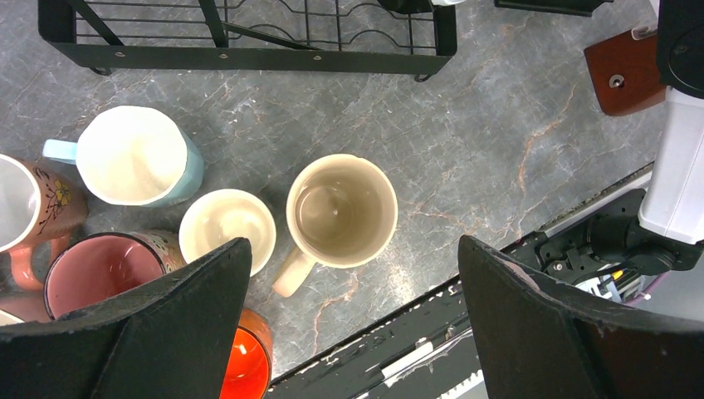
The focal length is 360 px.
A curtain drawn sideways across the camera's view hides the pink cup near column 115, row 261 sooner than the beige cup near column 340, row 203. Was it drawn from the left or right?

left

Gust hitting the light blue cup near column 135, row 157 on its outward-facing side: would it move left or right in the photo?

right

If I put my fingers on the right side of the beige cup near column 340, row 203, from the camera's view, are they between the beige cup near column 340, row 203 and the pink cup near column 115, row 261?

no

